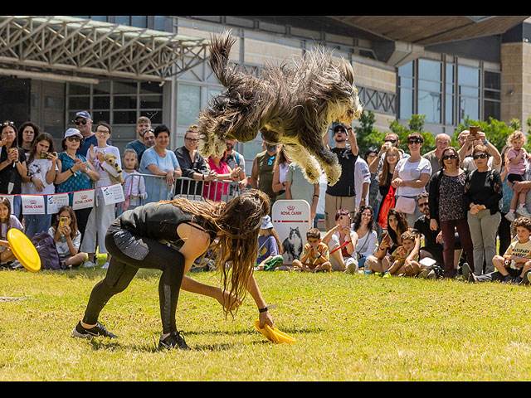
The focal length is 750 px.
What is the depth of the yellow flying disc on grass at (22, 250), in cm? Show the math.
Edge pixels: (8, 230), (38, 271)
Physical size: about 42.2 cm
Apparent size = sqrt((38 - 8)^2 + (271 - 230)^2) = 51 px
Distance = focal length * physical size / apparent size = 750 * 42.2 / 51 = 620.6 cm
